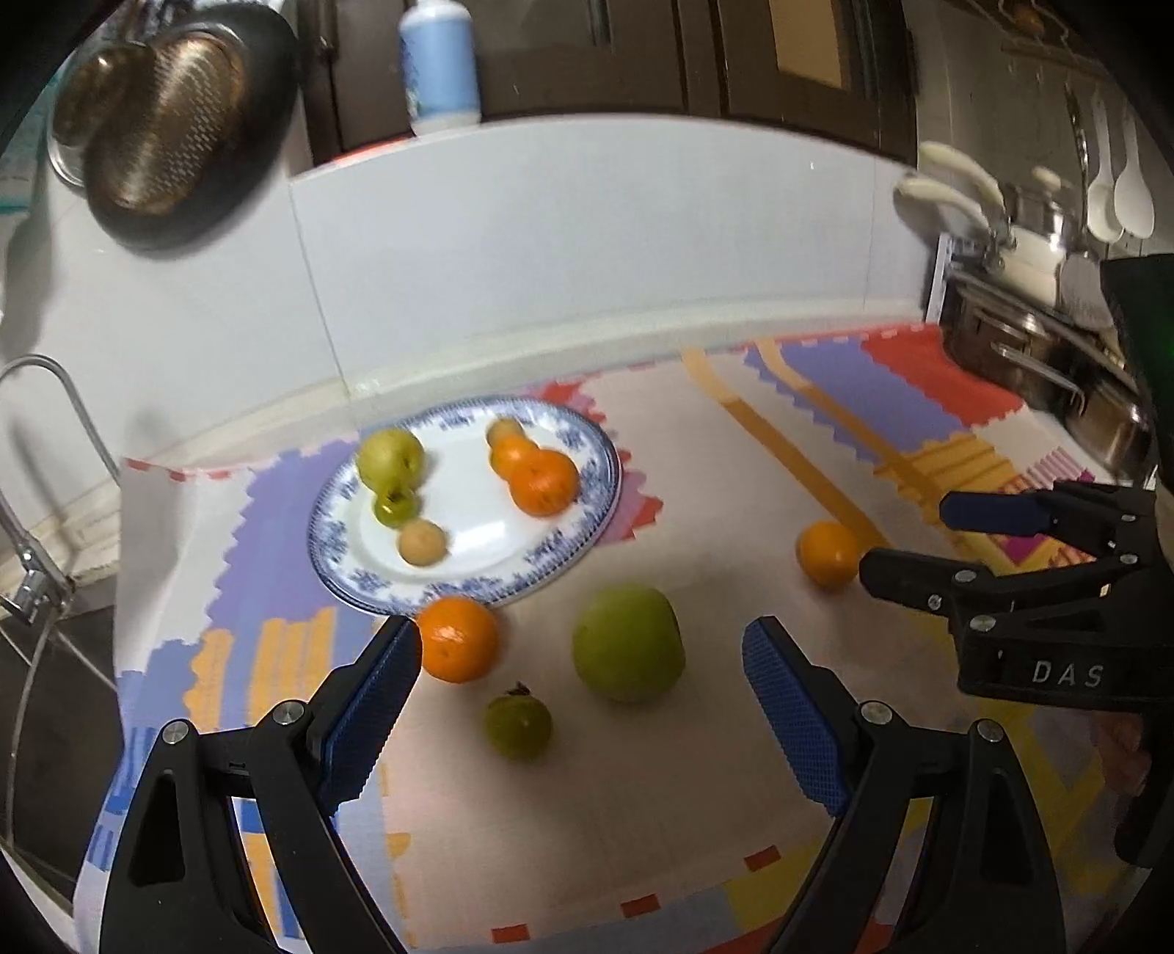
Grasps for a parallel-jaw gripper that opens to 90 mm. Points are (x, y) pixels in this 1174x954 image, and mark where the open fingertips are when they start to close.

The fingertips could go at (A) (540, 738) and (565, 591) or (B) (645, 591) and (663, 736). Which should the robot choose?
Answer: B

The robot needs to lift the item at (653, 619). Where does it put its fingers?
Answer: [[553, 660], [704, 657]]

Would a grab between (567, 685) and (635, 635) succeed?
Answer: No

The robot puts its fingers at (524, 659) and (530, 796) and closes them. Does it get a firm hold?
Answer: Yes

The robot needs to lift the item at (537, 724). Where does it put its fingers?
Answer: [[473, 732], [573, 724]]

